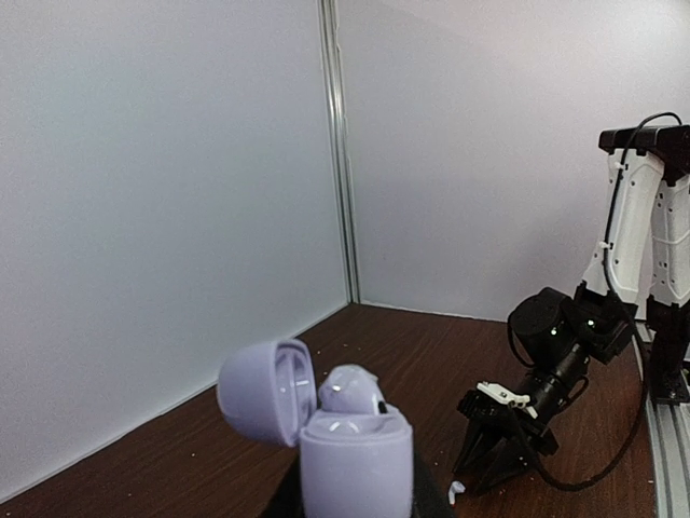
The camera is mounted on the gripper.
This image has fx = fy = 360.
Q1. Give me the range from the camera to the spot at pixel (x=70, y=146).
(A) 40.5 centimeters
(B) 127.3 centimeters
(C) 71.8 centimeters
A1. (A) 40.5 centimeters

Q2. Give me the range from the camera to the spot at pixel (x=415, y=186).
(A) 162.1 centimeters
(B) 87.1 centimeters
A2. (B) 87.1 centimeters

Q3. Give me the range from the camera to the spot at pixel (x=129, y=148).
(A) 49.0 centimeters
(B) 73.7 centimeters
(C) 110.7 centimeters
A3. (A) 49.0 centimeters

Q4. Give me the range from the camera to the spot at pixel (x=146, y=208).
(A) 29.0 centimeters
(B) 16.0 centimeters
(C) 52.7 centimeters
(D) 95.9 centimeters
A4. (C) 52.7 centimeters

